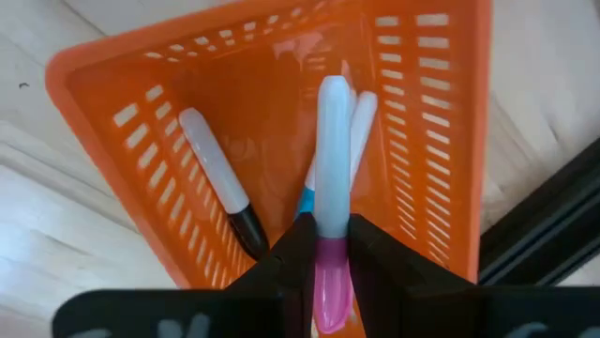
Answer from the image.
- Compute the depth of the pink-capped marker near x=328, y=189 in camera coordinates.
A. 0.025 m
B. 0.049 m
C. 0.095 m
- C
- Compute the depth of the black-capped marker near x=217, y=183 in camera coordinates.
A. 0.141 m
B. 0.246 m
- A
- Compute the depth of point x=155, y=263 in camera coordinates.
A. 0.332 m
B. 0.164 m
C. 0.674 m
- B
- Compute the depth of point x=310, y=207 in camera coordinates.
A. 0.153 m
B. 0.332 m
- A
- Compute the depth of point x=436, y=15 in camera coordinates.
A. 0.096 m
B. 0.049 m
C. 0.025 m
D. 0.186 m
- A
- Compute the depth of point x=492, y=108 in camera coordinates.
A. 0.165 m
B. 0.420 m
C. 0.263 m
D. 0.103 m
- A
